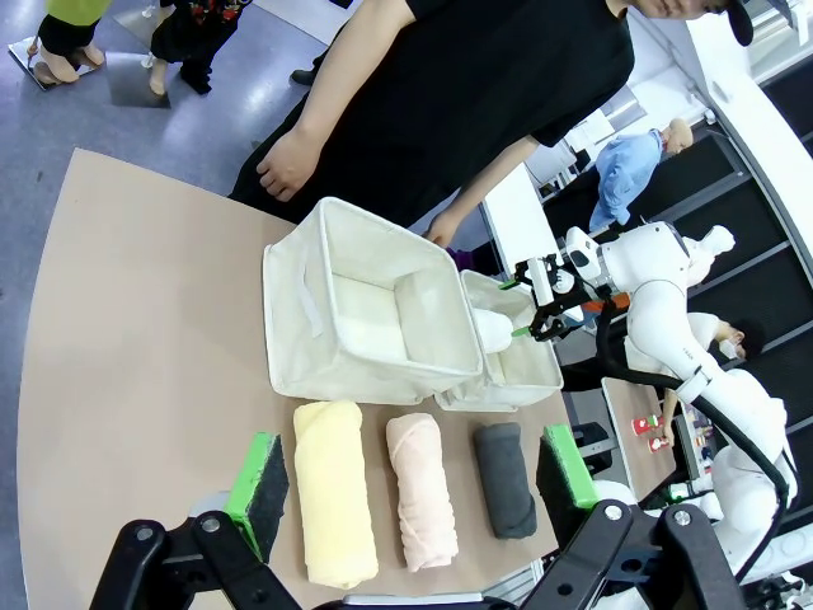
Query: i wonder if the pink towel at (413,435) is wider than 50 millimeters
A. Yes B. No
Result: A
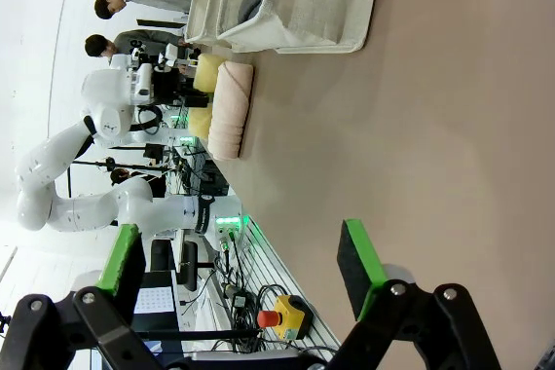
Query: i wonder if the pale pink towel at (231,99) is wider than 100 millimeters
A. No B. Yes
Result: A
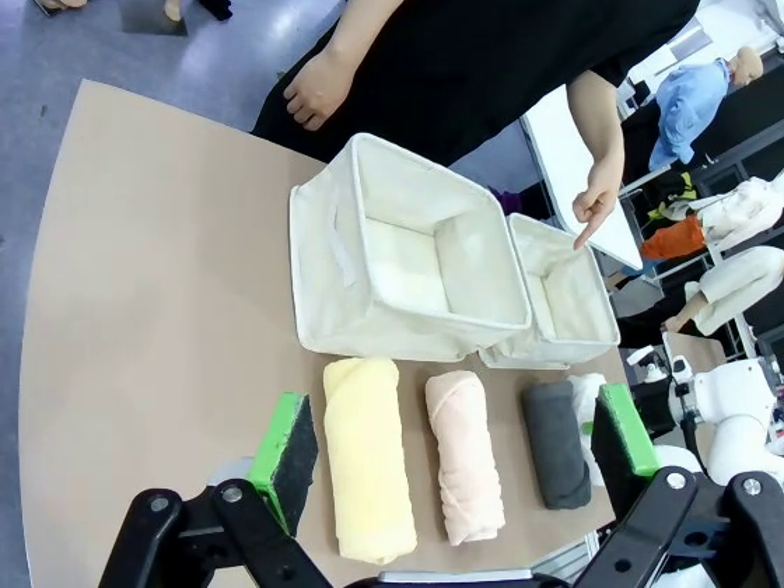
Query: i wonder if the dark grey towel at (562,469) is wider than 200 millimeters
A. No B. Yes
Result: A
